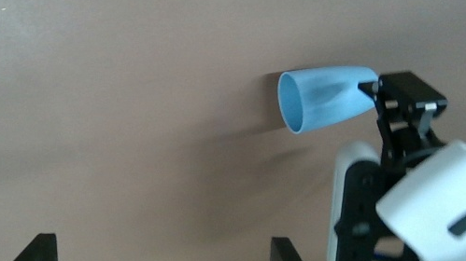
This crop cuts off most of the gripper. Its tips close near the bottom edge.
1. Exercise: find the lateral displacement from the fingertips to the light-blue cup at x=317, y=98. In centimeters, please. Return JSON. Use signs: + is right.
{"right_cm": 16.4}
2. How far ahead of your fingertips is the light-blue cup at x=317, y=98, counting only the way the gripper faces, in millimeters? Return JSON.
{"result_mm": 267}
